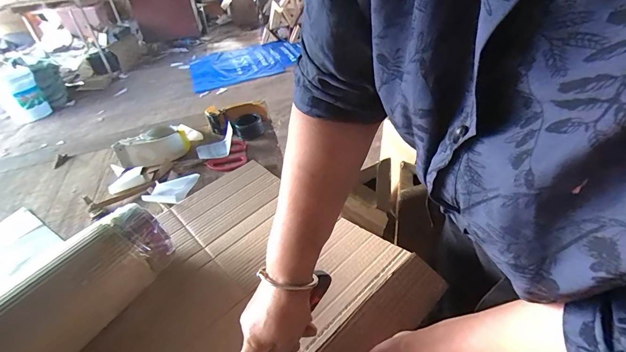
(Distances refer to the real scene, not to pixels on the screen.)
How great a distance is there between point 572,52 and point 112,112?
2.825 metres

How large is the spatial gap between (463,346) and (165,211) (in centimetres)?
59.5

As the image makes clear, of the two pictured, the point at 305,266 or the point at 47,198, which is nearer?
the point at 305,266

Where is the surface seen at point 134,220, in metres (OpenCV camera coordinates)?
(-0.279, 0.070, 0.525)

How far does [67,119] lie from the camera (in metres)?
2.183

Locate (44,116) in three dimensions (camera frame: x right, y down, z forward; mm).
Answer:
(-1708, -379, 2137)

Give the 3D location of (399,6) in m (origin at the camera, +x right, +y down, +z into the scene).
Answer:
(0.056, -0.109, 0.215)

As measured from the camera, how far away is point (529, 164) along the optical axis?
0.551 ft

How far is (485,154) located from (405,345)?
0.262 metres

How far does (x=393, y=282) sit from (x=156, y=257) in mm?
370

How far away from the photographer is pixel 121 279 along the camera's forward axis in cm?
48.8

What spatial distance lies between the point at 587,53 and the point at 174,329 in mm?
560

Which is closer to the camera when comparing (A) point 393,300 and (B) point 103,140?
(A) point 393,300

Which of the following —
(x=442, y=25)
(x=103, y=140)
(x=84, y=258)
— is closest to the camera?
(x=442, y=25)

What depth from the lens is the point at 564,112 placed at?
0.153 metres

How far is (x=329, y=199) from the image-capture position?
1.208 ft

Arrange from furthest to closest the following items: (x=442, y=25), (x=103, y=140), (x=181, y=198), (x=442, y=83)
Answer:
(x=103, y=140), (x=181, y=198), (x=442, y=83), (x=442, y=25)

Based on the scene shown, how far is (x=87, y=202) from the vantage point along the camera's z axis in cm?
73.9

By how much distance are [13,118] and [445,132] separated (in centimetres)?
268.9

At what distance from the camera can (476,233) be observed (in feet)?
0.760

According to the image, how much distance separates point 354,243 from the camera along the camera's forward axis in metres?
0.565

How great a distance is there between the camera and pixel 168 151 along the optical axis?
84.3 centimetres
